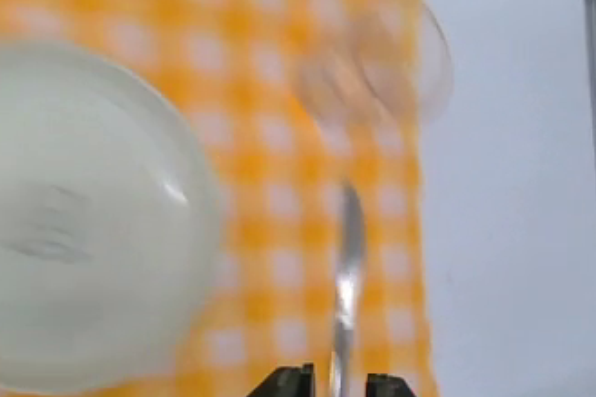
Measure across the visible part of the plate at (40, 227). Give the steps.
Real span ≈ 19.7 cm
Edge pixels: (40, 42), (40, 392)
Span in pixels = 392 − 42 = 350 px
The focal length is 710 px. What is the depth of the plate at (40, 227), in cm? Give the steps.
Depth = focal length × real span ÷ span in pixels = 710 × 19.7 ÷ 350 = 40.0 cm
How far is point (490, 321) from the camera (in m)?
0.656
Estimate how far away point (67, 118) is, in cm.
41.6
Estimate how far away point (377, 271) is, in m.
0.566
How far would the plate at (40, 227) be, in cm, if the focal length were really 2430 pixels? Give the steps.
Depth = focal length × real span ÷ span in pixels = 2430 × 19.7 ÷ 350 = 136.8 cm
